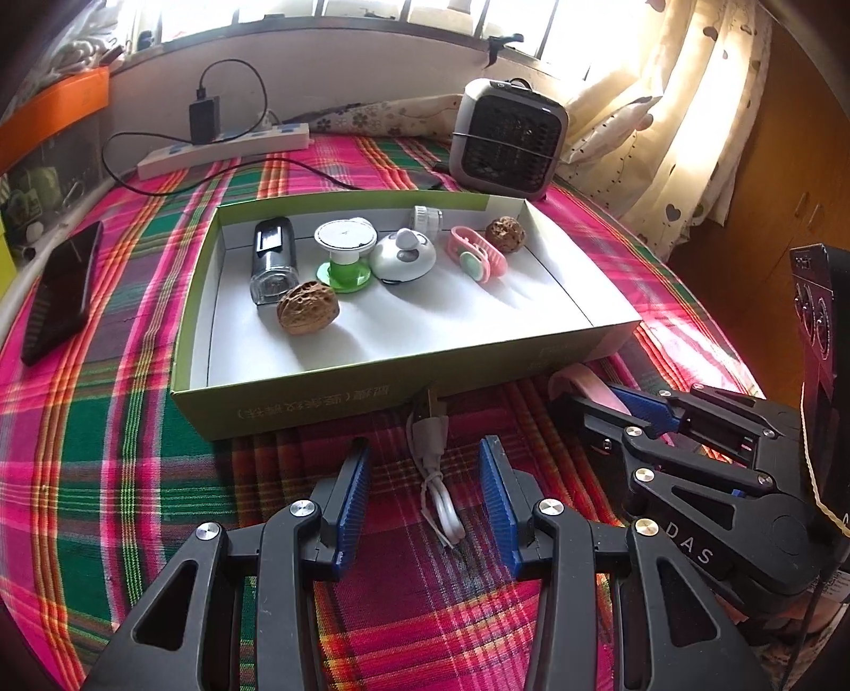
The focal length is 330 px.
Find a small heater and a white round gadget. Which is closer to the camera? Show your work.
Small heater: pixel (509, 131), depth ≈ 26.7 cm
White round gadget: pixel (405, 255), depth ≈ 18.2 cm
Depths: 18.2 < 26.7
Closer: white round gadget
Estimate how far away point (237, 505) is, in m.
0.10
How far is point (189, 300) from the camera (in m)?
0.11
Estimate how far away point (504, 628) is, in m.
0.09
